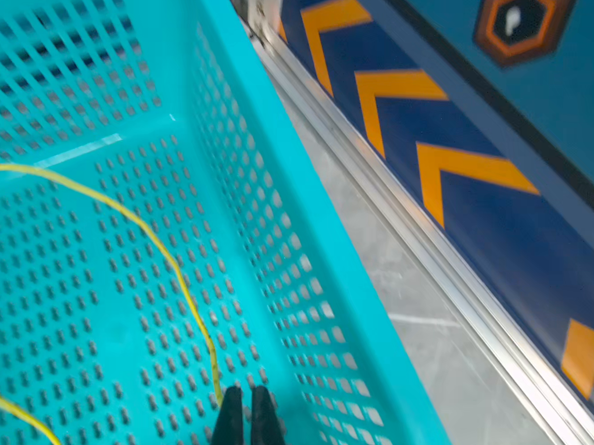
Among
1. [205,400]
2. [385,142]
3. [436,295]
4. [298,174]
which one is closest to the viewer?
[298,174]

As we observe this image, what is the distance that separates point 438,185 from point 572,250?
9.4 cm

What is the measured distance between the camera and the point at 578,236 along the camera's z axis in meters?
0.211

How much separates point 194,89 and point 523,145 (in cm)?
21.2

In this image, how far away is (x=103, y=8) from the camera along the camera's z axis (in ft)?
0.562

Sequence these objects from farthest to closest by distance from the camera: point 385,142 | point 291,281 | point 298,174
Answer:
point 385,142 > point 291,281 > point 298,174

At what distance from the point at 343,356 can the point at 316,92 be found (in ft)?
0.835

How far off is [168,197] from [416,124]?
207 millimetres

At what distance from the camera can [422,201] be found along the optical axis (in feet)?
0.998

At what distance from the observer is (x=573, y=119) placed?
18.2cm

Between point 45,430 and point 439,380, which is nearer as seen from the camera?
point 45,430

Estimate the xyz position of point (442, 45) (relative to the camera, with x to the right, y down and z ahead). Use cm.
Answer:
(9.1, -10.6, 21.4)

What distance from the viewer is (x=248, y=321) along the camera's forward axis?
205 mm

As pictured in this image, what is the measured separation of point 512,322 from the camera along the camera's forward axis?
278mm

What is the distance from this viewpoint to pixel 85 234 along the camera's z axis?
20.2 centimetres

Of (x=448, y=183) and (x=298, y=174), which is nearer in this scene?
(x=298, y=174)

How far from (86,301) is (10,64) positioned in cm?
14.9

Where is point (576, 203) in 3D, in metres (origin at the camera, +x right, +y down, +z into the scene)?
(0.160, -0.010, 0.202)

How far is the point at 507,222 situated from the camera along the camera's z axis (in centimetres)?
24.4

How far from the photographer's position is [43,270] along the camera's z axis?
0.190 m

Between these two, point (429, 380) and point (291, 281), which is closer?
point (291, 281)

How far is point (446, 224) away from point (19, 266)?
347 millimetres

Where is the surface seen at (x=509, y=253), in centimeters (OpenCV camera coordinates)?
(16.0, 2.3, 25.7)
